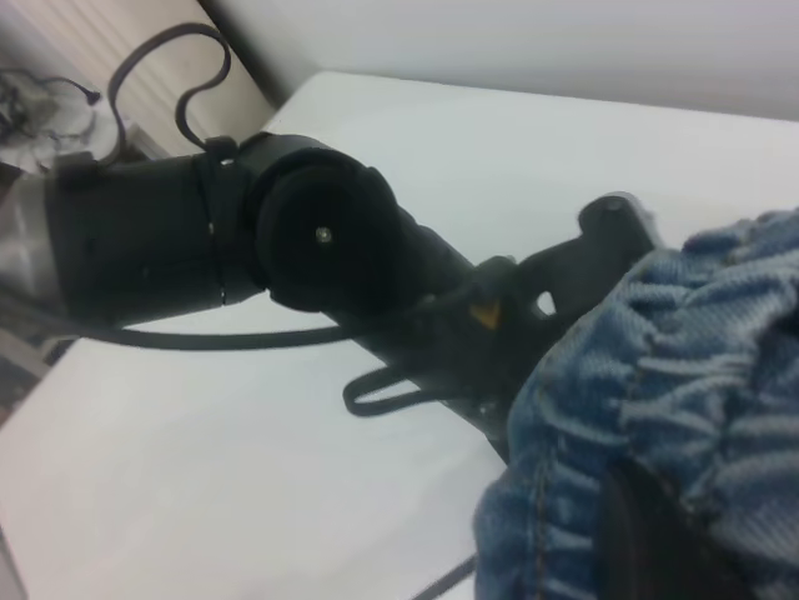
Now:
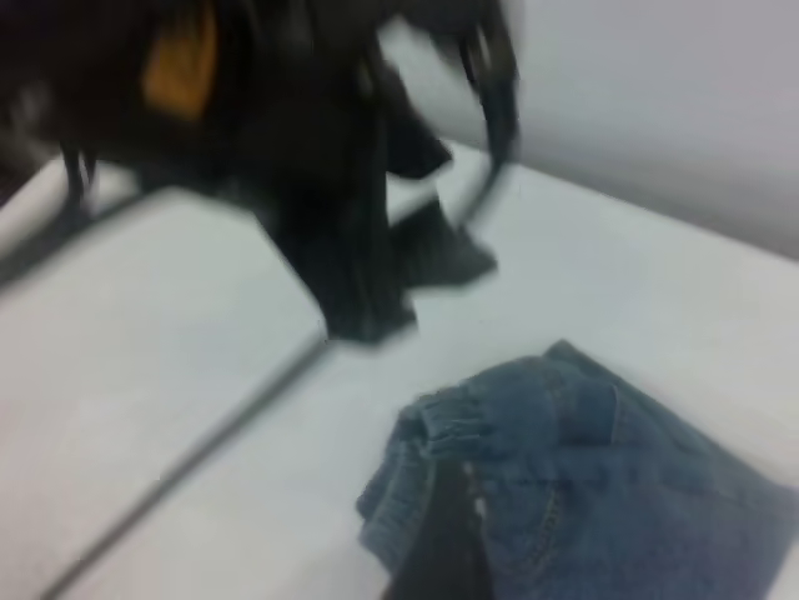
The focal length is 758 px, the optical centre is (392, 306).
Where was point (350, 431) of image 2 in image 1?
[487, 463]
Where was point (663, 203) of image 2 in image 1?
out of view
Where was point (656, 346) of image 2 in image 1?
out of view
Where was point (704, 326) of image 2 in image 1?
out of view
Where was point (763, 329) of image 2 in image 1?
out of view
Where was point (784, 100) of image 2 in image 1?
out of view
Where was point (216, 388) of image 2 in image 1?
[332, 414]
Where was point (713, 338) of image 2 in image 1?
out of view
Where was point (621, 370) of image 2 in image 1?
out of view
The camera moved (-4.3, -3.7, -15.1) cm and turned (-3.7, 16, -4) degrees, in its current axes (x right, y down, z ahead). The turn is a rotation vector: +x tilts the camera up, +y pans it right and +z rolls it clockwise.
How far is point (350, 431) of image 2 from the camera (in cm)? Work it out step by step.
In image 1: (487, 463)
Lens distortion: small
Without the rotation = (487, 463) rotated by (3.7, -16, 4) degrees = (265, 412)
Parallax in x = 265 - 350 = -85 px
Pixels from centre = 265 - 392 = -127 px
Depth = (focal length * move right - pixels from centre * move ahead) / parallax = (758 * (-4.3) - (-127) * (-15.1)) / (-85) = (-3259.4 - 1917.7) / (-85) = -5177.1 / (-85) = 60.9 cm
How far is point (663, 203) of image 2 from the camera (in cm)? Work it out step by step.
In image 1: out of view, so can't triangulate
Depth ≈ 69.3 cm
